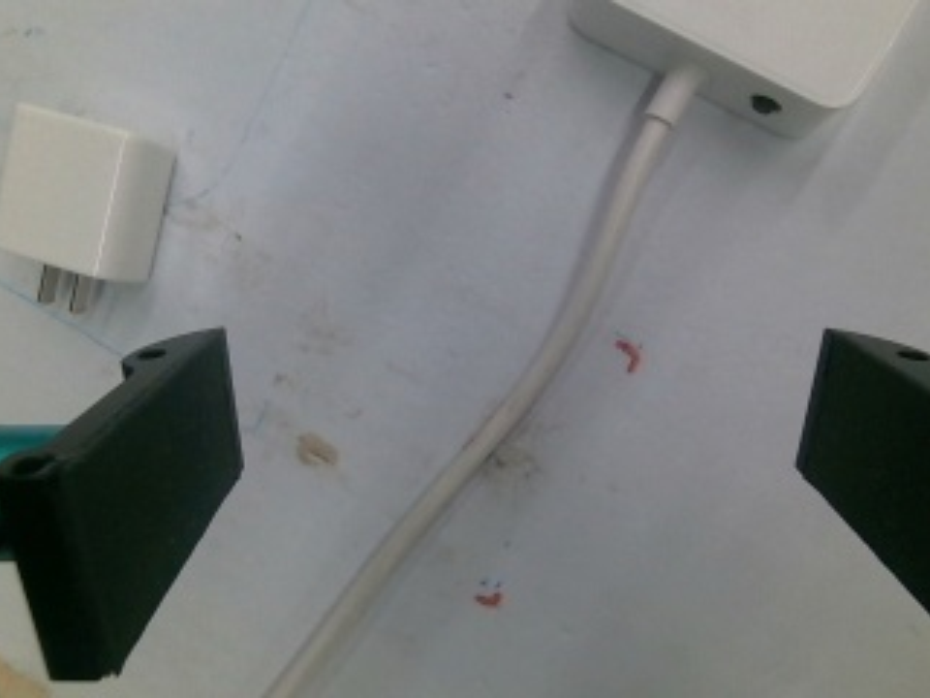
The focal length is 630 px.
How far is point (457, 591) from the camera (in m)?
0.220
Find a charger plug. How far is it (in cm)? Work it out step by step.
Pixel: (85, 205)
Endpoints: (63, 268), (99, 124)
Size in the image = √((99 − 63)² + (268 − 124)²) = 148 px
Real size ≈ 4.8 cm
Depth = focal length × real size / size in the image = 630 × 4.8 / 148 = 20.4 cm
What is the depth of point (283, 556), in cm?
22.8
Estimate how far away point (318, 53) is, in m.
0.214
